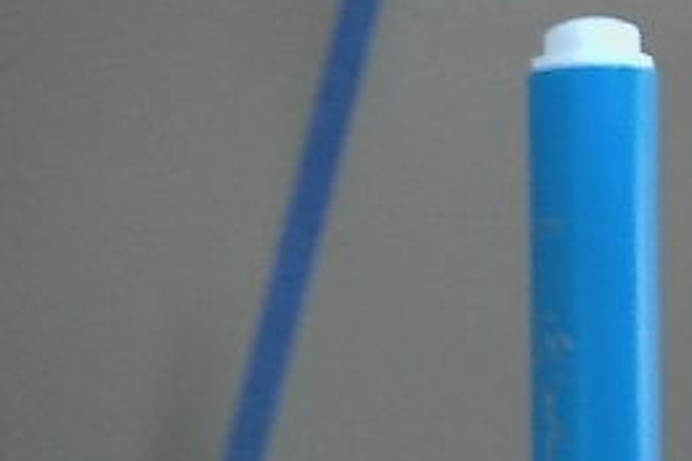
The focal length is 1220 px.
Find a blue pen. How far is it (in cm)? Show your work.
Location: (589, 80)
Edge pixels: (535, 387), (659, 386)
Size in pixels = √((659 − 535)² + (387 − 386)²) = 124 px
Actual size ≈ 1.3 cm
Distance = focal length × actual size / size in pixels = 1220 × 1.3 / 124 = 12.8 cm
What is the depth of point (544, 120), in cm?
13.1
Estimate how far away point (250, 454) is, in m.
0.309
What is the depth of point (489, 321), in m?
0.326
